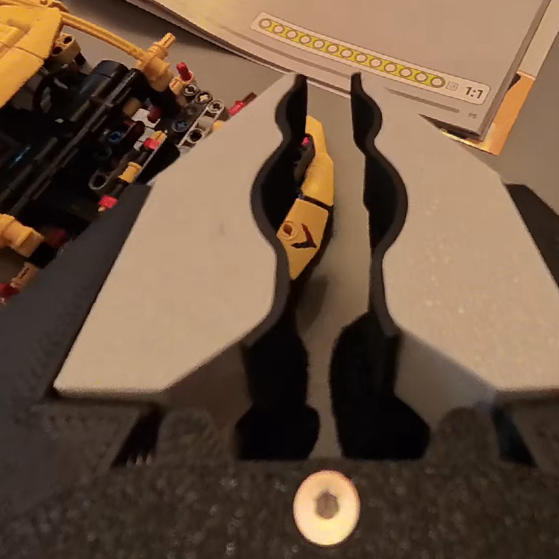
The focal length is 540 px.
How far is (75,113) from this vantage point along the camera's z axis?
0.206 metres

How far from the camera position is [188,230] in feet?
0.292

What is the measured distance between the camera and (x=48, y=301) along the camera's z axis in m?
0.082

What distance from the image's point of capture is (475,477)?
0.057 m

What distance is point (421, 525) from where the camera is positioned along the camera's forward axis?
5.5 cm

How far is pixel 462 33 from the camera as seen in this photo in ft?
0.788
